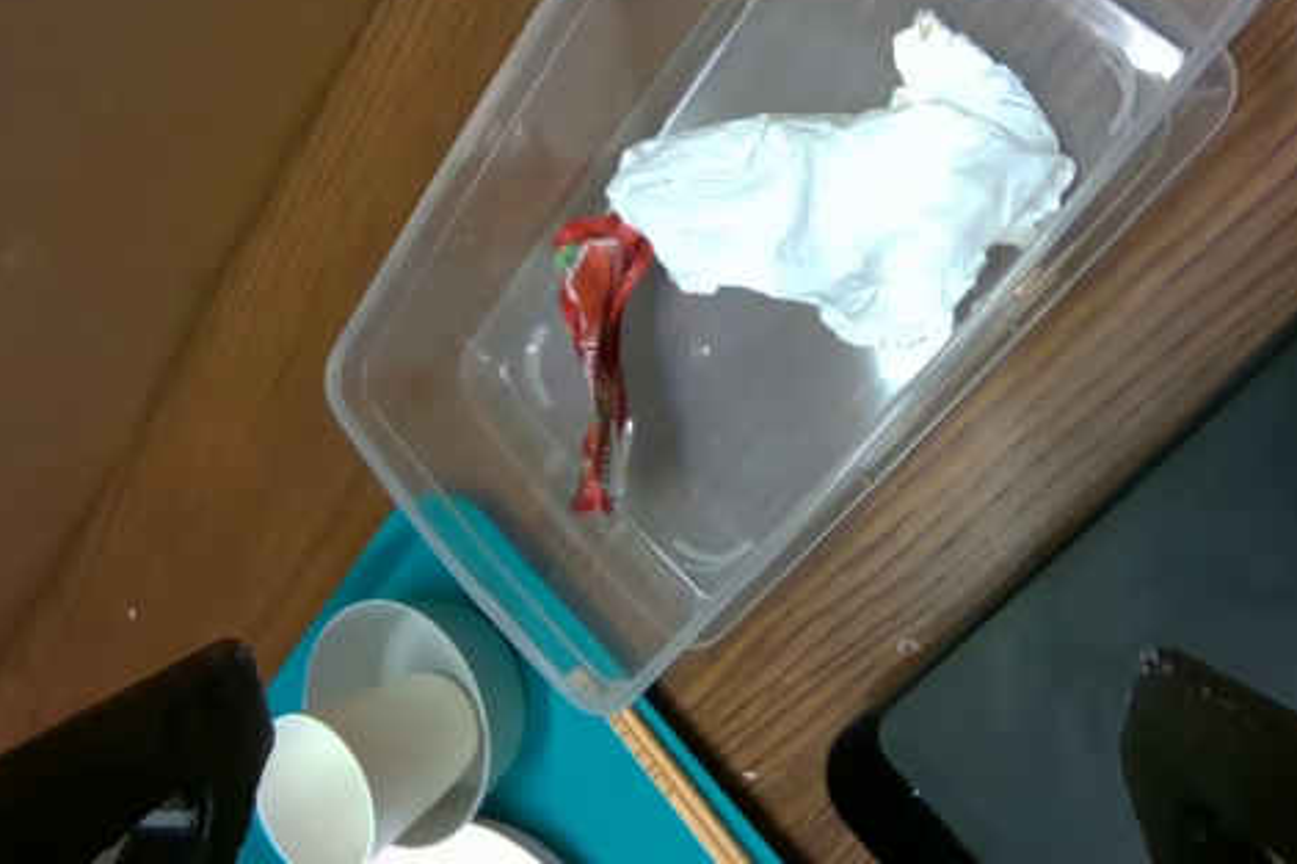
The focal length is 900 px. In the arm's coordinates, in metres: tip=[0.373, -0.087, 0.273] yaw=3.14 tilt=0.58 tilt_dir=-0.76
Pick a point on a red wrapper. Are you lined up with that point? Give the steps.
Red wrapper: pixel (602, 255)
Going straight down, the gripper lands at: (1004, 427)
Gap right in the picture ≈ -0.168 m
Gap up in the picture ≈ 0.071 m
Picture right, in the arm's axes = (cos(yaw), sin(yaw)) = (cos(3.14), sin(3.14)) = (-1.000, 0.002)
Picture up, in the arm's axes = (-sin(yaw), cos(yaw)) = (-0.002, -1.000)
Move = gap right × picture right + gap up × picture up = -0.168 × (-1.000, 0.002) + 0.071 × (-0.002, -1.000) = (0.168, -0.071) m
New position = tip + move = (0.373, -0.087) + (0.168, -0.071) = (0.541, -0.158) m
Length of the move = √(0.168² + (-0.071)²) = 0.182 m
Lined up (within 0.02 m)? 0.182 ≥ 0.02, so no
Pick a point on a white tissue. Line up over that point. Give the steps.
White tissue: pixel (843, 213)
Going straight down, the gripper lands at: (1004, 427)
Gap right in the picture ≈ -0.055 m
Gap up in the picture ≈ 0.082 m
Picture right, in the arm's axes = (cos(yaw), sin(yaw)) = (cos(3.14), sin(3.14)) = (-1.000, 0.002)
Picture up, in the arm's axes = (-sin(yaw), cos(yaw)) = (-0.002, -1.000)
Move = gap right × picture right + gap up × picture up = -0.055 × (-1.000, 0.002) + 0.082 × (-0.002, -1.000) = (0.055, -0.082) m
New position = tip + move = (0.373, -0.087) + (0.055, -0.082) = (0.428, -0.169) m
Length of the move = √(0.055² + (-0.082)²) = 0.099 m
Already lined up (within 0.02 m)? 0.099 ≥ 0.02, so no
